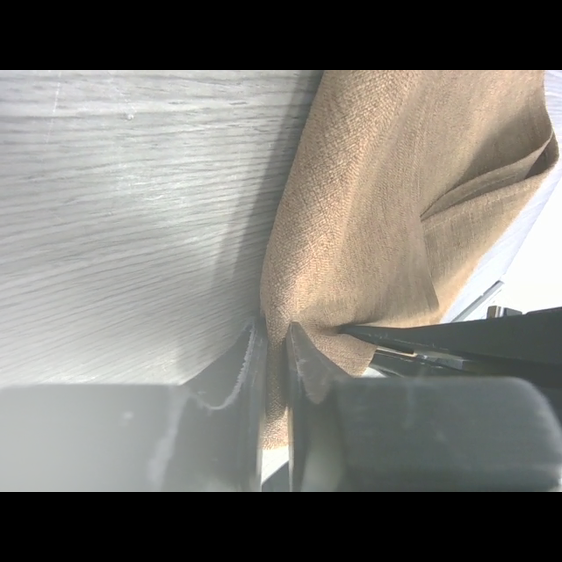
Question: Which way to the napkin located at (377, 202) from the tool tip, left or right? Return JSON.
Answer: {"estimate": "right"}

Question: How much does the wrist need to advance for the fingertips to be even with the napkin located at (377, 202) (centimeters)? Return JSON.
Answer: {"estimate_cm": 5}

